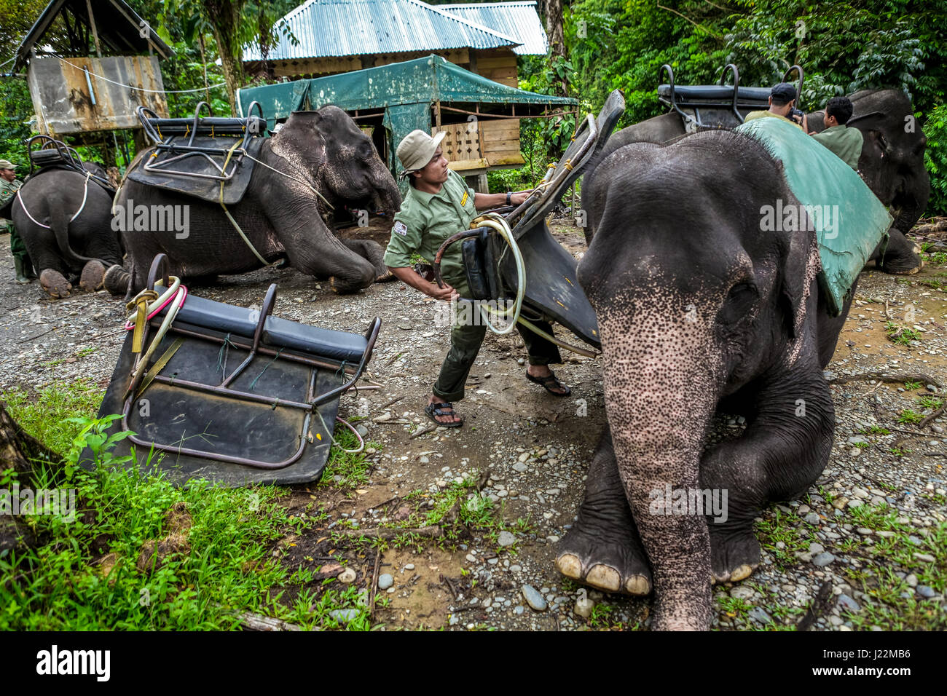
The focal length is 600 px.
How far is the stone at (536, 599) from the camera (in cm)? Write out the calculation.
Endpoints: (523, 584), (543, 611)
True size ≈ 13.3 cm
Size in the image = sqrt((543 - 523)^2 + (611 - 584)^2) = 34 px
Distance from the camera = focal length * true size / size in the image = 600 * 13.3 / 34 = 234.7 cm
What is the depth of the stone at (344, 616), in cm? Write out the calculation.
Endpoints: (329, 615), (359, 613)
True size ≈ 11.7 cm
Size in the image = sqrt((359 - 329)^2 + (615 - 613)^2) = 30 px
Distance from the camera = focal length * true size / size in the image = 600 * 11.7 / 30 = 234.0 cm
